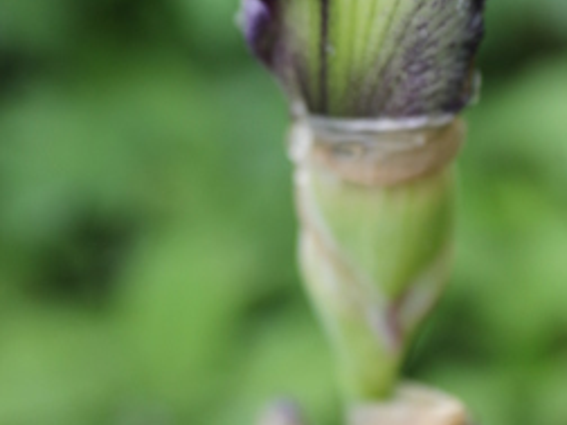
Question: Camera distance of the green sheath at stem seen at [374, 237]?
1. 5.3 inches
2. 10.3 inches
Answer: 2

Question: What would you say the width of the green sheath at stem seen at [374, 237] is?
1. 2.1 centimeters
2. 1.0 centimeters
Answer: 1

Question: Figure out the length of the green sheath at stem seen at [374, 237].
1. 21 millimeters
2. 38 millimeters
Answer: 2

